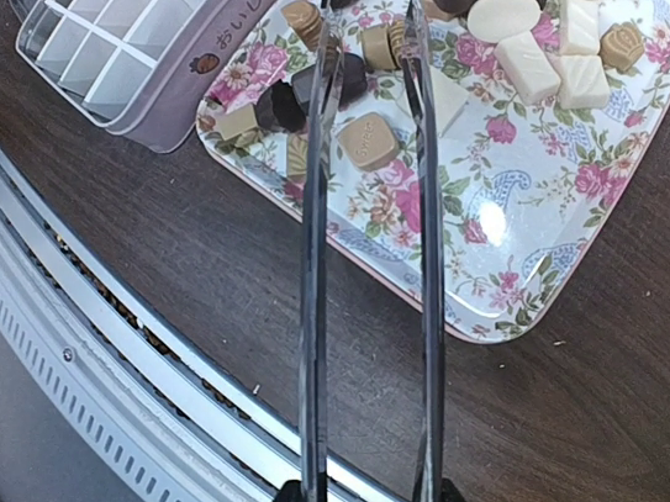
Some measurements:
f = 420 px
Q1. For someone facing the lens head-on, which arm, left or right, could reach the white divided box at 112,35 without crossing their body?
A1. right

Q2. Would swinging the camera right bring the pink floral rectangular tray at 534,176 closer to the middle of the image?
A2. yes

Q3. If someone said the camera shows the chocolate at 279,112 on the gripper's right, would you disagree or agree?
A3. disagree

